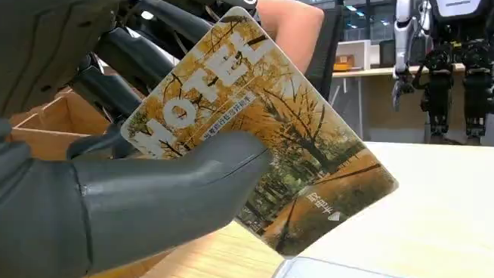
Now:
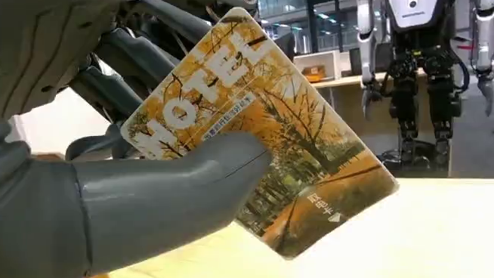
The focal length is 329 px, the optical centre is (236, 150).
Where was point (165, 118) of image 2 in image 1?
moved
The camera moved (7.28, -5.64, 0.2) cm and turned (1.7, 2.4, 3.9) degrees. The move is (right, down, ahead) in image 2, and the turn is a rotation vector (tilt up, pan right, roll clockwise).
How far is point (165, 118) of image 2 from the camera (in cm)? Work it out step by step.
Same point in image 1: it moved, so can't triangulate
Depth by eye ≈ 12.6 cm
